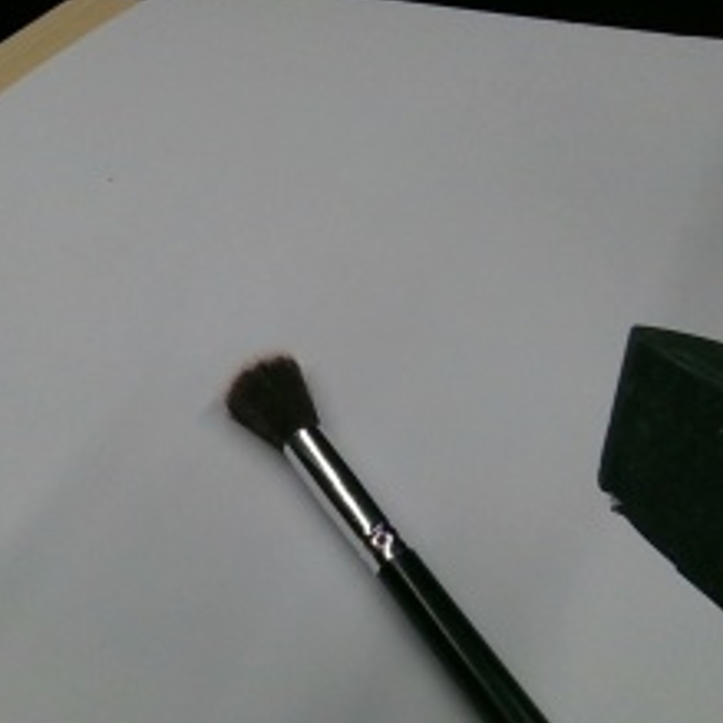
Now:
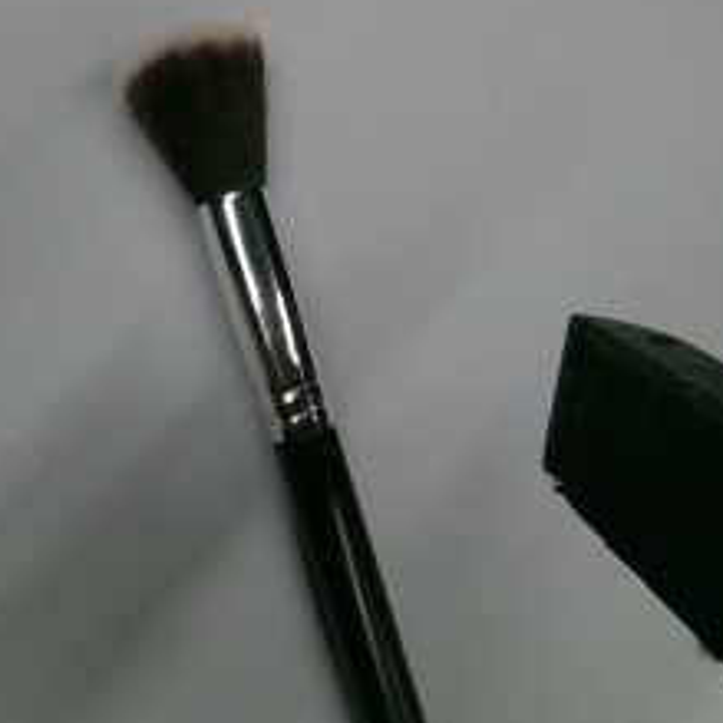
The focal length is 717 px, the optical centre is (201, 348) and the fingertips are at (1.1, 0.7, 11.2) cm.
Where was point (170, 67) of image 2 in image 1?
[245, 378]
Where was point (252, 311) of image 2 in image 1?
[332, 491]
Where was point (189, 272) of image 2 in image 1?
[289, 494]
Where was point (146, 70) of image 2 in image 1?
[234, 386]
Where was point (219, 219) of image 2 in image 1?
[296, 448]
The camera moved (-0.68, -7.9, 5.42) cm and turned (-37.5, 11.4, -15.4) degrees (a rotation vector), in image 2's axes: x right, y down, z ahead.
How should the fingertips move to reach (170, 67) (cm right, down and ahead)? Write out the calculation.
In image 1: (245, 378)
Lens distortion: small
Corrected for the turn = (245, 378) rotated by (37.5, -11.4, 15.4) degrees = (155, -161)
Parallax in y = -161 - 67 = -228 px
Pixels from centre = -161 - 348 = -509 px
Depth = (focal length * move down - pixels from centre * move ahead) / parallax = (717 * (-7.9) - (-509) * 5.42) / (-228) = (-5664.3 - (-2758.78)) / (-228) = -2905.52 / (-228) = 12.7 cm
Right of the camera = (x - centre x) * depth / focal length = (170 - 201) * 12.7 / 717 = -0.5 cm
Down from the camera = (y - centre y) * depth / focal length = (67 - 348) * 12.7 / 717 = -5.0 cm
Offset = (right, down, depth) - fingertips = (-0.5, -5.0, 12.7) - (1.1, 0.7, 11.2) = (-1.6, -5.7, 1.5) cm
Is that point where the fingertips would close? no
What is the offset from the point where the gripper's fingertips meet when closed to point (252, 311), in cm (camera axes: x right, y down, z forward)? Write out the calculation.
In image 1: (332, 491)
Lens distortion: small
Corrected for the turn = (332, 491) rotated by (37.5, -11.4, 15.4) degrees = (212, 14)
Parallax in y = 14 - 311 = -297 px
Pixels from centre = 14 - 348 = -334 px
Depth = (focal length * move down - pixels from centre * move ahead) / parallax = (717 * (-7.9) - (-334) * 5.42) / (-297) = (-5664.3 - (-1810.28)) / (-297) = -3854.02 / (-297) = 13.0 cm
Right of the camera = (x - centre x) * depth / focal length = (252 - 201) * 13.0 / 717 = 0.9 cm
Down from the camera = (y - centre y) * depth / focal length = (311 - 348) * 13.0 / 717 = -0.7 cm
Offset = (right, down, depth) - fingertips = (0.9, -0.7, 13.0) - (1.1, 0.7, 11.2) = (-0.2, -1.4, 1.8) cm
Is that point where the fingertips would close? no
